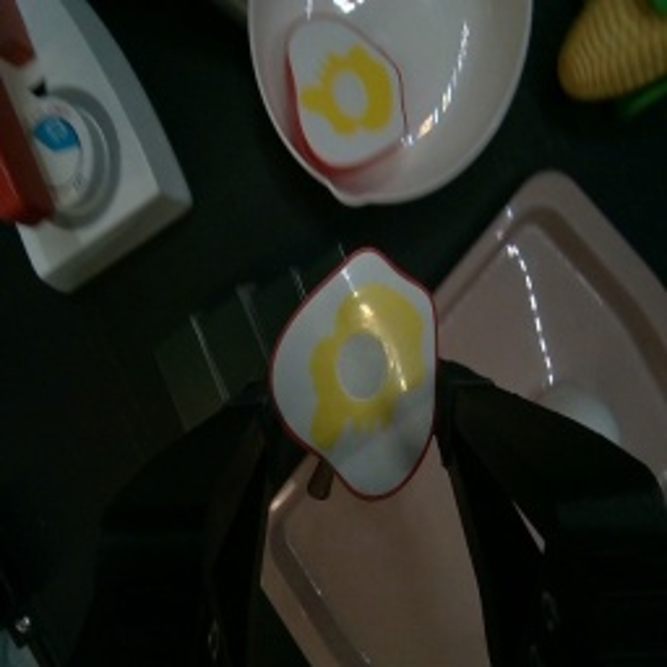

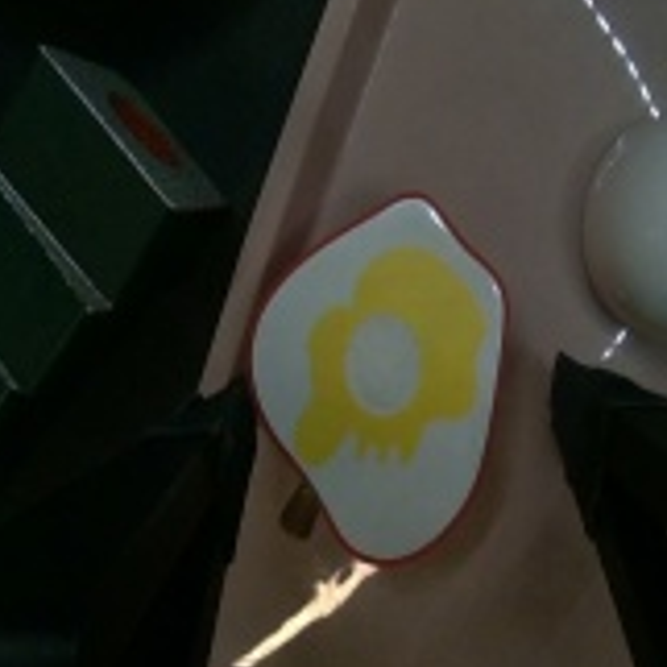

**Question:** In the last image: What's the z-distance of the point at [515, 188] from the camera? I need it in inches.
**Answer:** 6.0

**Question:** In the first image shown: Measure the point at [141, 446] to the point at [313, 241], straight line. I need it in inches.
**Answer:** 4.7

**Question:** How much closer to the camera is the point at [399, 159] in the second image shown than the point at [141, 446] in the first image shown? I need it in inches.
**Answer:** 2.1

